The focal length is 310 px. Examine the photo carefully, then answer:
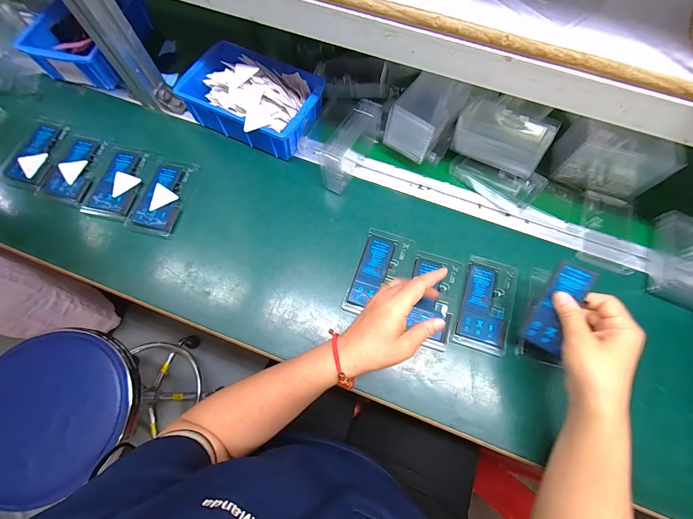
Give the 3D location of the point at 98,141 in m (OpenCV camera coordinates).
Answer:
(-0.403, -0.193, 0.502)

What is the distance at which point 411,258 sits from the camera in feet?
1.452

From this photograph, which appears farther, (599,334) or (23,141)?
(23,141)

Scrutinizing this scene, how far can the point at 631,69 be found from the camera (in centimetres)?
27.5

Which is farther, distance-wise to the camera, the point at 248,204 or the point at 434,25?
the point at 248,204

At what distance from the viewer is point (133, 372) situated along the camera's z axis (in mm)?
677

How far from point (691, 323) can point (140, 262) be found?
0.792m

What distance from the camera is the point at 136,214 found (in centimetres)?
46.3

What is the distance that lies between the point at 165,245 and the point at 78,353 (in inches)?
14.52

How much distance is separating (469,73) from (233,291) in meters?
0.392

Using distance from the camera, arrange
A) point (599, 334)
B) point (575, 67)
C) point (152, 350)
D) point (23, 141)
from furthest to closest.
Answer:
point (152, 350) > point (23, 141) > point (599, 334) > point (575, 67)

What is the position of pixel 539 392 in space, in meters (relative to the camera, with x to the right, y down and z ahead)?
(0.244, 0.169, 0.390)

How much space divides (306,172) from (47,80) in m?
0.505

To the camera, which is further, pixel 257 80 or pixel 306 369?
pixel 257 80

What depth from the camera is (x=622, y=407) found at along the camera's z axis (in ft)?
0.974

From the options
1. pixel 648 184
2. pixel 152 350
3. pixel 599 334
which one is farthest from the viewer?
pixel 152 350

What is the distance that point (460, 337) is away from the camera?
41.1 cm

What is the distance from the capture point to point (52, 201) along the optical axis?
0.481 meters

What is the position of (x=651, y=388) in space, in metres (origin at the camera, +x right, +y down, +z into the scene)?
(0.404, 0.171, 0.408)

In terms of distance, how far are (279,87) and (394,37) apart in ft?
0.718

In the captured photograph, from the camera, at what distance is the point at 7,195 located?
0.495 meters

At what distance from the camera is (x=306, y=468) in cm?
29.5

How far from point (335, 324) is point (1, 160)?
1.958 feet
